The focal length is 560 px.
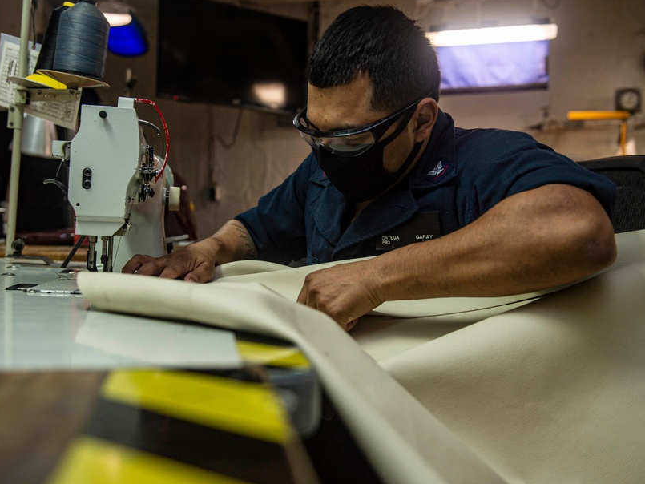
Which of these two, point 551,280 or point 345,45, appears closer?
point 551,280

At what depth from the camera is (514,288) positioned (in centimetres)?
81

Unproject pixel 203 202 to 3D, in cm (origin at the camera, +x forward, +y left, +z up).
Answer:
(527, 113, 38)

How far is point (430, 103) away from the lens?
4.14 ft

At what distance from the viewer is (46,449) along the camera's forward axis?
31 centimetres

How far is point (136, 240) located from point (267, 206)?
1.56ft

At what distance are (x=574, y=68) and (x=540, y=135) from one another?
62 centimetres

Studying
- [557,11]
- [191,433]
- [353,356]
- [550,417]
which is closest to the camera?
[191,433]

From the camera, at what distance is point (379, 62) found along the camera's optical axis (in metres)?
1.20

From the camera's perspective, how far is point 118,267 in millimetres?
1350

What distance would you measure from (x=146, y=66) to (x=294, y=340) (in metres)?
5.22

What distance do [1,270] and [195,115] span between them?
407cm

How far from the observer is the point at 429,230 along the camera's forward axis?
1233 mm

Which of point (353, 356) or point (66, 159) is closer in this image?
point (353, 356)

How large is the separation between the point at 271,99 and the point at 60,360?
4.45m

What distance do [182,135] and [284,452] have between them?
17.0 feet

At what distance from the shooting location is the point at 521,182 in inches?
36.9

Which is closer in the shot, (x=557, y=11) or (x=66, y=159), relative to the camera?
(x=66, y=159)

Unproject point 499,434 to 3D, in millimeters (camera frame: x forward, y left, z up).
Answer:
(685, -215, -234)

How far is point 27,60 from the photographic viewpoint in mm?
1634

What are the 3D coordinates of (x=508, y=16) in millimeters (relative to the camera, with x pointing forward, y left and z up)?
(4865, -1604, 1949)

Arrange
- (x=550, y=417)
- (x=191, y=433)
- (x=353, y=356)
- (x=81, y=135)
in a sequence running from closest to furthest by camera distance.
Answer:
(x=191, y=433) → (x=353, y=356) → (x=550, y=417) → (x=81, y=135)

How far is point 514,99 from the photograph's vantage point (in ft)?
16.0
